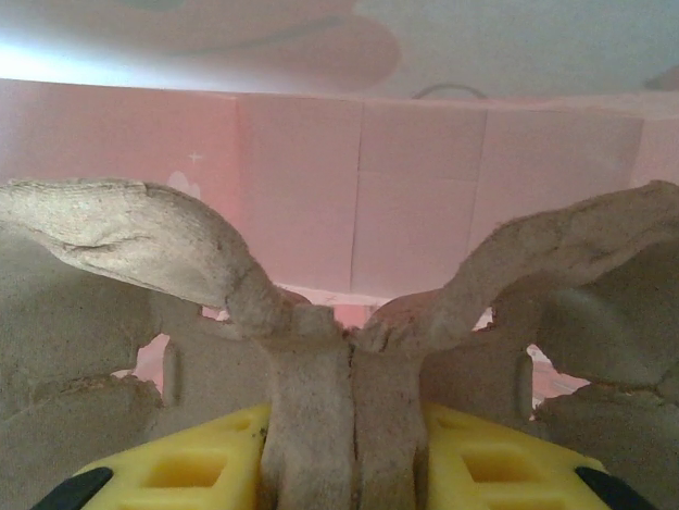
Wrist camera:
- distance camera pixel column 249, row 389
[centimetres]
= 11.4
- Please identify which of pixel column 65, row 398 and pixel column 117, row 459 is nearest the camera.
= pixel column 117, row 459
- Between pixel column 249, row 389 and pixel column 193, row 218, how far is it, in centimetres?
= 5.7
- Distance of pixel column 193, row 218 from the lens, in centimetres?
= 7.7
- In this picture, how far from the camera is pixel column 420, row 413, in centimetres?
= 7.4
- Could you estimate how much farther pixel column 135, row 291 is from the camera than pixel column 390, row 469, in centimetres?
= 4.9
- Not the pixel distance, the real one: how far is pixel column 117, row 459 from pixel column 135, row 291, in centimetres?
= 6.0
